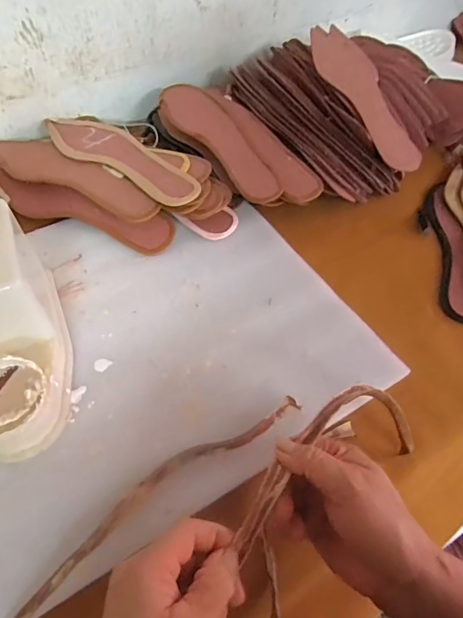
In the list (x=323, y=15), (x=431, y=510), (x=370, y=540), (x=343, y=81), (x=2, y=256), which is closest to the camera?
(x=370, y=540)

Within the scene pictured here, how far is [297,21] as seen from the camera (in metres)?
0.680

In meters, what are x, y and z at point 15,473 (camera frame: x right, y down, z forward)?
(-0.177, 0.134, 0.342)

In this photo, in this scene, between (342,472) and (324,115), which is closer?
(342,472)

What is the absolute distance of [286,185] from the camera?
0.505 m

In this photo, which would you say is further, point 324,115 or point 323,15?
point 323,15

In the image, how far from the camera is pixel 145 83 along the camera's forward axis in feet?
2.019

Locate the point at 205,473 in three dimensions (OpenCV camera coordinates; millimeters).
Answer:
(-22, 136, 347)

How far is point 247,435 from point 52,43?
0.523 m

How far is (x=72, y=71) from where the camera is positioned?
55.3 centimetres

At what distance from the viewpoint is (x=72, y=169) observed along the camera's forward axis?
51.9 cm

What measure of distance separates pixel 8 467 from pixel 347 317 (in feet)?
1.103

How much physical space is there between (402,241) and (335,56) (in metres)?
0.282

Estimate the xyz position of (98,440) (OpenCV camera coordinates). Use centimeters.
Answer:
(-11.4, 11.3, 36.1)

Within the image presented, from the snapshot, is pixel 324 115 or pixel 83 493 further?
pixel 324 115

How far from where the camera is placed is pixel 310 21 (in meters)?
0.693

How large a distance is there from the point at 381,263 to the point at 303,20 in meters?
0.457

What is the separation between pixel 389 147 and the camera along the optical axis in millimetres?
514

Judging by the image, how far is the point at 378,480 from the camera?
0.859 feet

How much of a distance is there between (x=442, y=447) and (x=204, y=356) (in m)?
0.233

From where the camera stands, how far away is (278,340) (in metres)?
0.417

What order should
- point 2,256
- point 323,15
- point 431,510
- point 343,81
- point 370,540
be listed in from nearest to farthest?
point 370,540 → point 2,256 → point 431,510 → point 343,81 → point 323,15

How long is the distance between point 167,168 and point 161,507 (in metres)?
0.368
